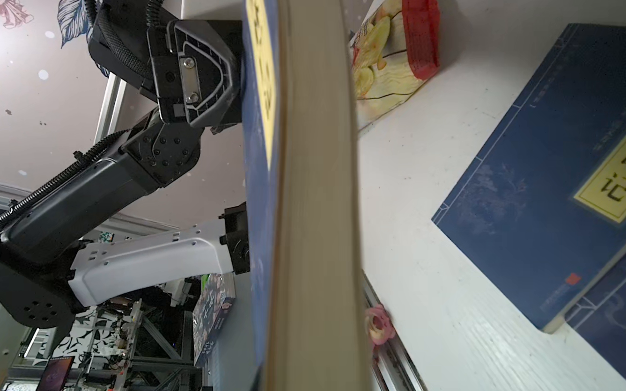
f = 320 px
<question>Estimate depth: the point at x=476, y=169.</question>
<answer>11.8 in.</answer>
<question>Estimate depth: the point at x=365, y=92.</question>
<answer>16.6 in.</answer>
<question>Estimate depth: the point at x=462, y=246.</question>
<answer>11.4 in.</answer>
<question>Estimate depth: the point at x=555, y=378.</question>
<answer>8.7 in.</answer>
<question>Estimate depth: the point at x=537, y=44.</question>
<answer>11.5 in.</answer>
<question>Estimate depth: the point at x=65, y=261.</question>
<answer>14.6 in.</answer>
